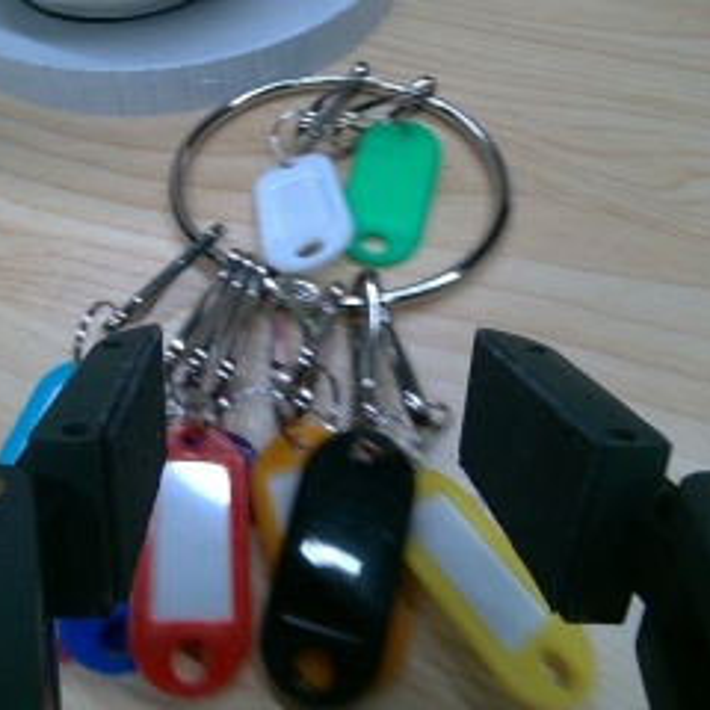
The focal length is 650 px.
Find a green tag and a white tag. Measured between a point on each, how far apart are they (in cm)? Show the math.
Green tag: at (394, 184), depth ≈ 16.6 cm
White tag: at (306, 214), depth ≈ 16.1 cm
Offset in the image plane ≈ 2.5 cm
Depth offset = 16.6 − 16.1 = 0.5 cm
Total distance = √(offset in the image plane² + depth offset²) = √(2.5² + 0.5²) = 2.5 cm
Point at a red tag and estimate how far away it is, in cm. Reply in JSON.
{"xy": [190, 557], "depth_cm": 11.3}
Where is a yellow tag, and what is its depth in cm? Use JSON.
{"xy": [486, 578], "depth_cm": 11.5}
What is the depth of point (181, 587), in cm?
11.0
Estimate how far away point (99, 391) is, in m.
0.079
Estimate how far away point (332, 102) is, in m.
0.189
